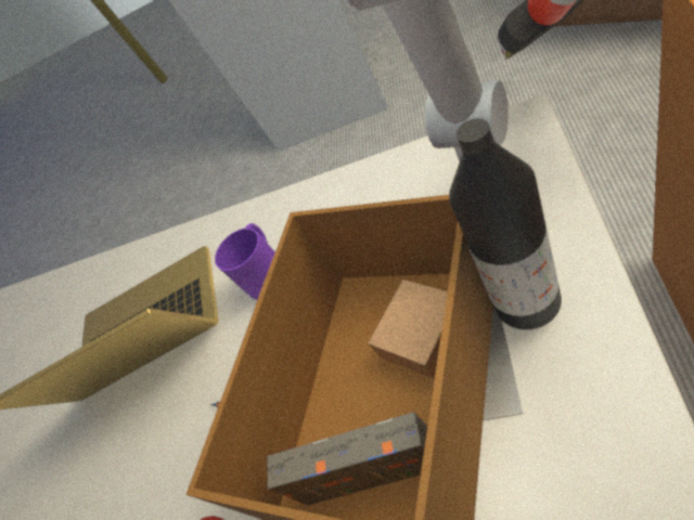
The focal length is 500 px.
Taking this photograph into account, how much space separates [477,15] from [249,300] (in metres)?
1.981

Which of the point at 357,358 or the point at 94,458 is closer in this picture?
the point at 357,358

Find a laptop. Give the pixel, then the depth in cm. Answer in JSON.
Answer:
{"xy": [128, 339], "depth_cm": 77.2}

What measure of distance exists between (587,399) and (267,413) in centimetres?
38.8

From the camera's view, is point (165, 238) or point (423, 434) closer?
point (423, 434)

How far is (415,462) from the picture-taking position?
56.0 cm

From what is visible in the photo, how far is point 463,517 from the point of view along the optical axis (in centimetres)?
51.3

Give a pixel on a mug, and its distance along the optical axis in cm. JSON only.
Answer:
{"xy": [240, 252], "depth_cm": 90.7}

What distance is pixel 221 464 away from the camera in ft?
1.854

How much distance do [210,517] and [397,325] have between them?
1.122 ft

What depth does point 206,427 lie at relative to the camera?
0.786 metres

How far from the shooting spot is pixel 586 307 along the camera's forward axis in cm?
63.2

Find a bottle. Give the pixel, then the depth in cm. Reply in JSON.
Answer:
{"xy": [504, 229], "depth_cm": 48.7}

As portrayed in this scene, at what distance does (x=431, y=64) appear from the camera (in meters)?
0.529

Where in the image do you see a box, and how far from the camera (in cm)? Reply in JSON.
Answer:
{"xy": [412, 328], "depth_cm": 66.2}

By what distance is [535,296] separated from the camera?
23.01 inches

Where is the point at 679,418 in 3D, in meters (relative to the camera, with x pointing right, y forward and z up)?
(0.354, 0.521, -0.169)

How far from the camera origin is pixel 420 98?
2.110 metres

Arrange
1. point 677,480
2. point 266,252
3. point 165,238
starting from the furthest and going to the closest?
point 165,238, point 266,252, point 677,480

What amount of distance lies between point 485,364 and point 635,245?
3.093 feet

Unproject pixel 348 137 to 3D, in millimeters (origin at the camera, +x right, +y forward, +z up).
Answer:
(8, 2170, 536)
